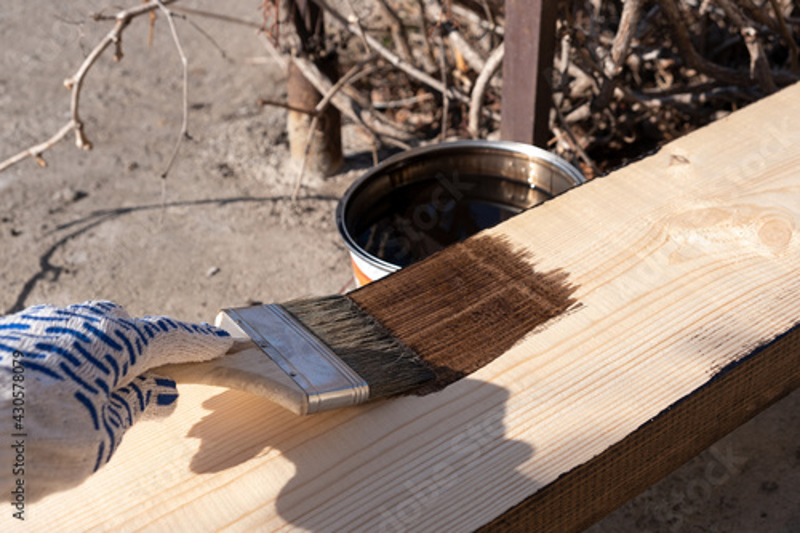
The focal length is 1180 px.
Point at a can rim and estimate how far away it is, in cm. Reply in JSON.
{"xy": [439, 149], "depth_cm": 81.7}
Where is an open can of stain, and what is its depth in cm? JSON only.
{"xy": [442, 199], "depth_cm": 83.3}
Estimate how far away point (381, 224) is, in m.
0.825
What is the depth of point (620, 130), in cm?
110.3
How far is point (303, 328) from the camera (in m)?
0.613
